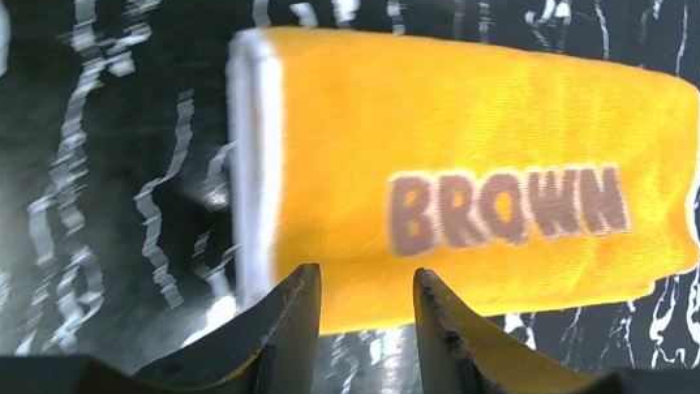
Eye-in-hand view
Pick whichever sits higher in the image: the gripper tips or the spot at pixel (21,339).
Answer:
The gripper tips.
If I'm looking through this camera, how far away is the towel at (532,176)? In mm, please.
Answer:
233 mm.
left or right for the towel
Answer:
Right.
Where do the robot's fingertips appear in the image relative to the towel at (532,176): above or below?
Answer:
Below.
